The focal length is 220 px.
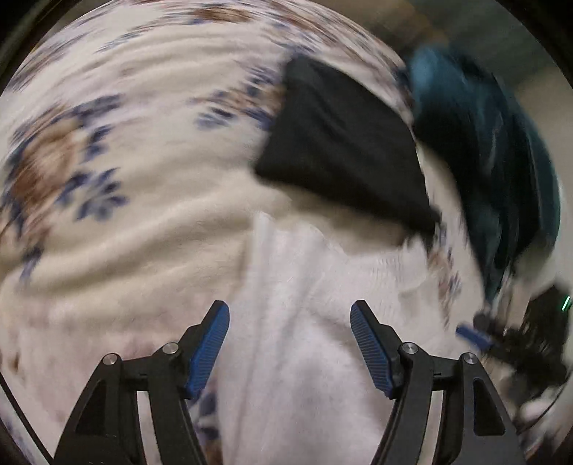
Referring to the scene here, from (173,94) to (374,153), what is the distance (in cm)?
26.6

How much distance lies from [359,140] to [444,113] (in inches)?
11.75

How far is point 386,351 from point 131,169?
0.784 ft

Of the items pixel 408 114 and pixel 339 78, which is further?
pixel 408 114

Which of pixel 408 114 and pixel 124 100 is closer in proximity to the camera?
pixel 124 100

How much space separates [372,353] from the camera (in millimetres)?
82

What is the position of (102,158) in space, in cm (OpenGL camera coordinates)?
(-18.4, 7.7, -16.0)

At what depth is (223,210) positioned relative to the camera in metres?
0.20

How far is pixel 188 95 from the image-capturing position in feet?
0.71

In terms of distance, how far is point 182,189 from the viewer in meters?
0.19

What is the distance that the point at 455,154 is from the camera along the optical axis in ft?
1.30

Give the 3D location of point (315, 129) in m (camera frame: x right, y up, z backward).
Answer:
(0.033, 0.120, -0.239)

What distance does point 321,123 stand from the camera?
245 millimetres

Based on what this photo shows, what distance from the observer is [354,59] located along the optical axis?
38.9 centimetres

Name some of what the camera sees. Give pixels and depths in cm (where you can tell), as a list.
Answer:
- folded black cloth (345, 150): 24.9 cm
- teal garment (505, 160)
- white knitted garment (304, 324)
- floral blanket (123, 179): 16.6 cm

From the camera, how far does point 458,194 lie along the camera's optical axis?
1.401 ft

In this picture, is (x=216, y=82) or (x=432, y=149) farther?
(x=432, y=149)

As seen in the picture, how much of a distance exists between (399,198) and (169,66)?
36.6 cm
